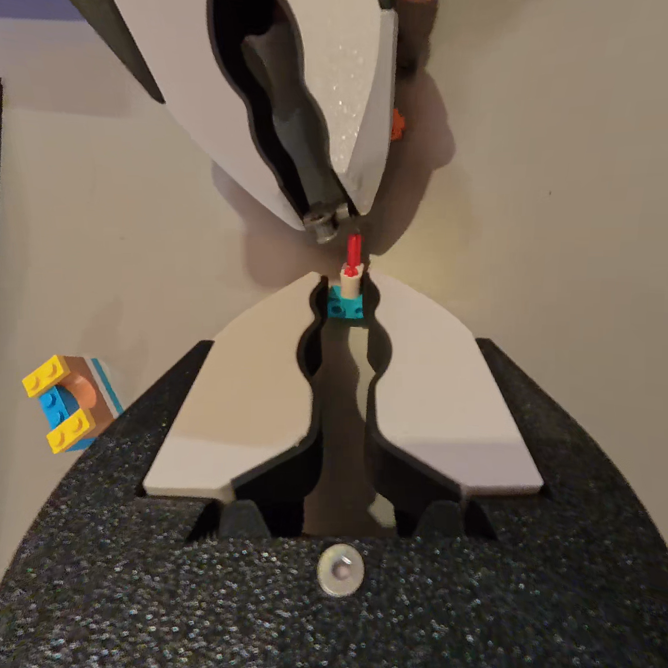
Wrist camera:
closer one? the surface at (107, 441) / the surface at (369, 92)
The surface at (107, 441)
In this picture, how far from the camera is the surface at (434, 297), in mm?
Approximately 143 millimeters
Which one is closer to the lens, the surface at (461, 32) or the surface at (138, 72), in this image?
The surface at (138, 72)
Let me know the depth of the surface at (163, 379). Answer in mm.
Approximately 86 millimeters
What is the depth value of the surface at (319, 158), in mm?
Approximately 161 millimeters
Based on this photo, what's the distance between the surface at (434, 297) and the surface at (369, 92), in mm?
Approximately 73 millimeters
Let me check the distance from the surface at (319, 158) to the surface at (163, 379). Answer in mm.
Approximately 118 millimeters
